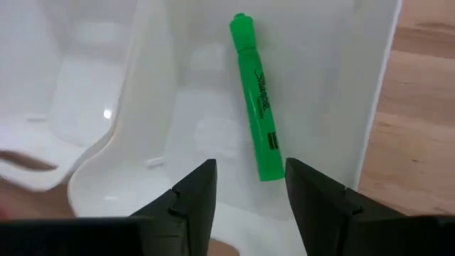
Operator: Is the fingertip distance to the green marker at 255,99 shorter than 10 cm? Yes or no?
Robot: Yes
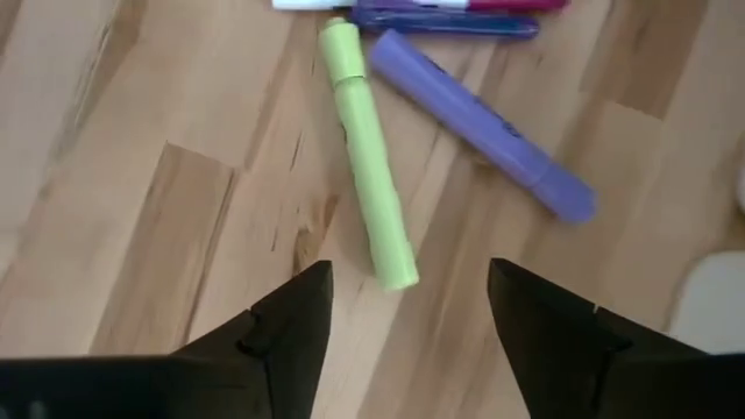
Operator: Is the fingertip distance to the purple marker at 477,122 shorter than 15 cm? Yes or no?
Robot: Yes
